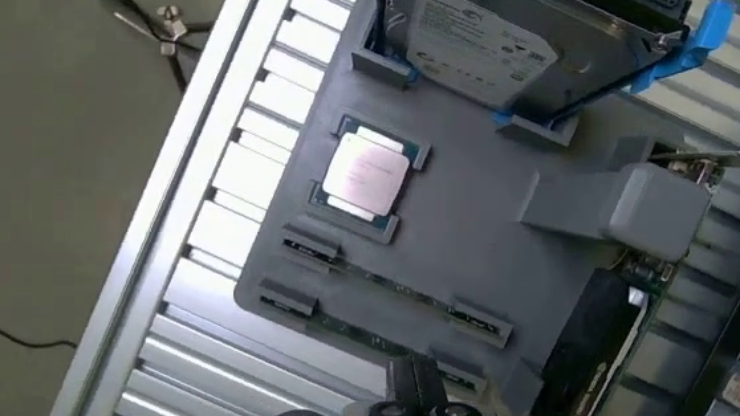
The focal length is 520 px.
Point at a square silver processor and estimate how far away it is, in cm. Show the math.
Position in the image: (366, 171)
Edges: (350, 212), (379, 141)
Apparent size = sqrt((379 - 350)^2 + (212 - 141)^2) = 77 px
True size ≈ 4.4 cm
Depth = focal length * true size / apparent size = 520 * 4.4 / 77 = 29.7 cm
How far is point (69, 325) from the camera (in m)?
1.146
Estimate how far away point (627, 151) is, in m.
0.299
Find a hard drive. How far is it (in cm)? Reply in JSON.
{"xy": [537, 29], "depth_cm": 18.8}
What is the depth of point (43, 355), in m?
1.154
